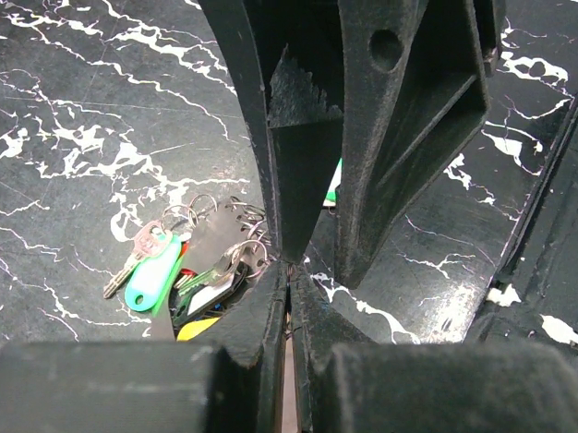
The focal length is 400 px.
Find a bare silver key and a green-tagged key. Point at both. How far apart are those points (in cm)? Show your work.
Bare silver key: at (148, 244), depth ≈ 24.3 cm
Green-tagged key: at (153, 277), depth ≈ 23.2 cm
Gap in the image plane ≈ 2.0 cm
Depth gap = 24.3 - 23.2 = 1.1 cm
Straight-line distance = sqrt(gap in the image plane^2 + depth gap^2) = sqrt(2.0^2 + 1.1^2) = 2.3 cm
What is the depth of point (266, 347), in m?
0.074
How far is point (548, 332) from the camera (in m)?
0.218
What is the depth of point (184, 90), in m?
0.294
